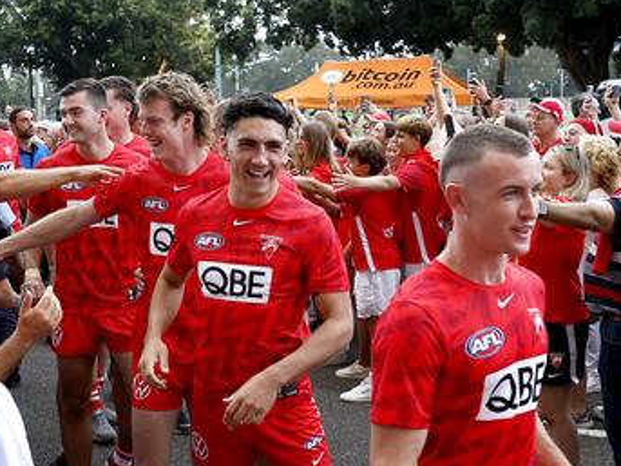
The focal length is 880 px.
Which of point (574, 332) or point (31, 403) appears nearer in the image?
point (574, 332)

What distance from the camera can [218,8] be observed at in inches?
1206

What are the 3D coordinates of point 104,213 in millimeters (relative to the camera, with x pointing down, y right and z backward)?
(-97, -1007, -4268)

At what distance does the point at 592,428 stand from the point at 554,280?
1.41m

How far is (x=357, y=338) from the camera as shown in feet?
29.4

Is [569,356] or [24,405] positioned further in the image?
[24,405]

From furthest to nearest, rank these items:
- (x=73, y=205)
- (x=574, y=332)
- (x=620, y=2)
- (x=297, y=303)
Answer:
1. (x=620, y=2)
2. (x=574, y=332)
3. (x=73, y=205)
4. (x=297, y=303)

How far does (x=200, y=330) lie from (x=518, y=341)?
152cm

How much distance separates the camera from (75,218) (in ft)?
13.7

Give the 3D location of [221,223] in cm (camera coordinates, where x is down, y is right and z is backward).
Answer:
(-4, -36, -352)

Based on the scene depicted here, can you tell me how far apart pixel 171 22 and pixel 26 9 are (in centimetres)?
557

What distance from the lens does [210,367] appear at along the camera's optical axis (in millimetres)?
3449

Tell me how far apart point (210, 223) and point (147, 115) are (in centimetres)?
87

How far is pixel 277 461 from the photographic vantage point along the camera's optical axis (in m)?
3.33

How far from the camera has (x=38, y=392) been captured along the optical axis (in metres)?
7.07

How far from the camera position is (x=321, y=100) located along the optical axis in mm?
21015

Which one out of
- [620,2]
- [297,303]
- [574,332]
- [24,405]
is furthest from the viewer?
[620,2]

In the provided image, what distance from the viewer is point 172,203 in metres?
4.27

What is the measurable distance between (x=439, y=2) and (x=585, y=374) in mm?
21868

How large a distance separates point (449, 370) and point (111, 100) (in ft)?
10.9

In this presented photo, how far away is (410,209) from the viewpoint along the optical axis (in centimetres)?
726

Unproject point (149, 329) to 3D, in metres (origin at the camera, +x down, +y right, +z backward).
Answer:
(0.40, -0.67, -3.62)
